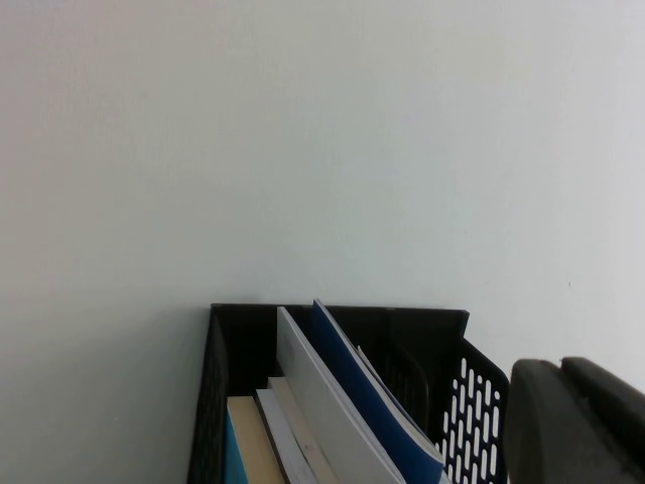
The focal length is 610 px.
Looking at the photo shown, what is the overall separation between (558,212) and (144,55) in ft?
1.374

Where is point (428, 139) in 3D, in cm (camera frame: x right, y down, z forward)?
(9.5, -9.8, 55.7)

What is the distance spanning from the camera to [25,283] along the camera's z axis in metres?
0.475

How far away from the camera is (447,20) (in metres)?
0.534

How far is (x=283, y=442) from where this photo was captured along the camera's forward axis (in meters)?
0.415

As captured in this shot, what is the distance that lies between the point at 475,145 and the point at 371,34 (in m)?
0.143

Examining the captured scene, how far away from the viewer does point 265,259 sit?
1.758 feet

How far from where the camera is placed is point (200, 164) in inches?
19.58

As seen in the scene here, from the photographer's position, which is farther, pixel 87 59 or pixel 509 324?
pixel 509 324

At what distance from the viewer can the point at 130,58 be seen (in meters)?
0.463

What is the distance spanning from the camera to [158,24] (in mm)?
464

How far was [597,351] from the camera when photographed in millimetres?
691

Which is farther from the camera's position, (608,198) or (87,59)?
(608,198)

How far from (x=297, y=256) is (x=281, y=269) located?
0.018 m

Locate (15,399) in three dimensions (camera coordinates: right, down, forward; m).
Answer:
(-0.245, 0.121, 0.492)

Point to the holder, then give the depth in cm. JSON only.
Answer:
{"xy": [474, 404], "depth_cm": 58.0}

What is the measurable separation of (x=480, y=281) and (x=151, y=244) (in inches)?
12.59
